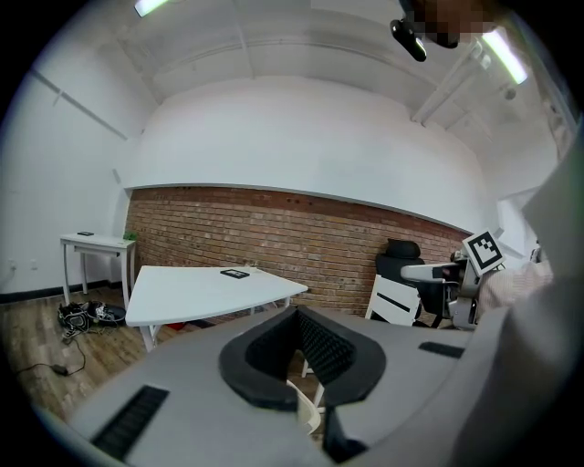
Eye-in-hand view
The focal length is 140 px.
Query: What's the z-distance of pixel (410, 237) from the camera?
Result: 1148 mm.
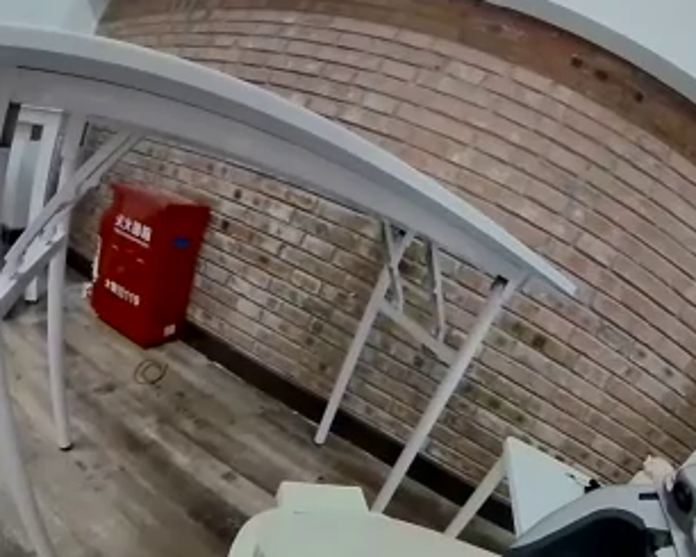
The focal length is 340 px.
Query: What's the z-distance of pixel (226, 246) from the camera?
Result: 1280 mm.
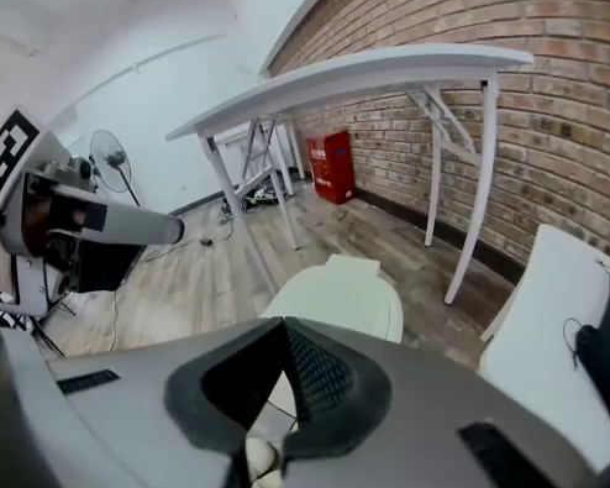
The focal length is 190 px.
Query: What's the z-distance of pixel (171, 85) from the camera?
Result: 1452 mm.
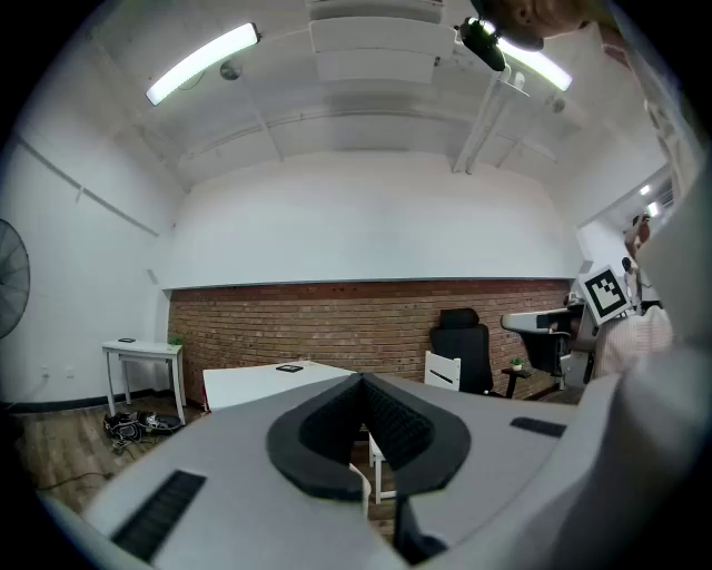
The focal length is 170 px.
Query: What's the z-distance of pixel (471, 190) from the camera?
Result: 1503 mm.
